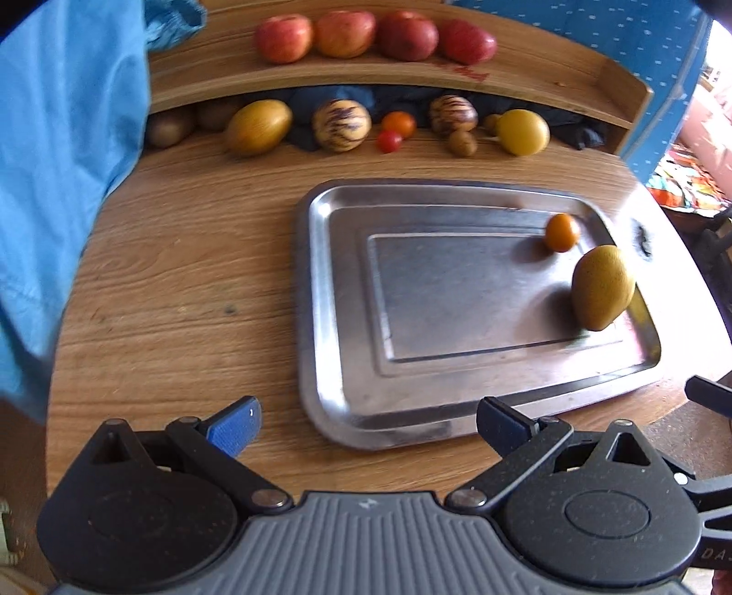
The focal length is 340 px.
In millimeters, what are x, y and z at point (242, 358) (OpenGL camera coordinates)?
(-79, -27, -201)

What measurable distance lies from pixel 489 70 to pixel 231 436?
0.441 metres

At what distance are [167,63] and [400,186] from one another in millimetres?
341

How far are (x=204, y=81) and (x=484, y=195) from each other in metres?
0.306

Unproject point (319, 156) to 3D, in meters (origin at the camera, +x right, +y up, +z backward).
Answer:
(-0.047, 0.153, -0.298)

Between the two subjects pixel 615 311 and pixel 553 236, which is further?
pixel 553 236

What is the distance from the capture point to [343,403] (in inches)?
7.62

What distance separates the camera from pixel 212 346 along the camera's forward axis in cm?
20.3

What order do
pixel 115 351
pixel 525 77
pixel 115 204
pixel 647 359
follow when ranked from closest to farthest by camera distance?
1. pixel 115 351
2. pixel 647 359
3. pixel 115 204
4. pixel 525 77

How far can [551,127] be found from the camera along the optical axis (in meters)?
0.362

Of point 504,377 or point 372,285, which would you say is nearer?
point 504,377

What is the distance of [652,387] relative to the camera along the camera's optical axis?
8.25 inches

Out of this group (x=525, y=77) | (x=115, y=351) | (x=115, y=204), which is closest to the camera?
(x=115, y=351)

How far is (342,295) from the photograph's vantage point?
22.7cm

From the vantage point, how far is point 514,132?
0.299 metres

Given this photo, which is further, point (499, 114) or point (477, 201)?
point (499, 114)

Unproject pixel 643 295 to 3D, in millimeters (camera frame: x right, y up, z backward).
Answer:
(252, 19, -235)

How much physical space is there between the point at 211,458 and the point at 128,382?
0.542 feet

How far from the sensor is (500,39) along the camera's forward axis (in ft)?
1.021

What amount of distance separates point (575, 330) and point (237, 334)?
246 millimetres

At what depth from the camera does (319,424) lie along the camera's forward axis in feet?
0.570

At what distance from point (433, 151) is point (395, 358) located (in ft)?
0.749

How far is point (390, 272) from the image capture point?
0.239m
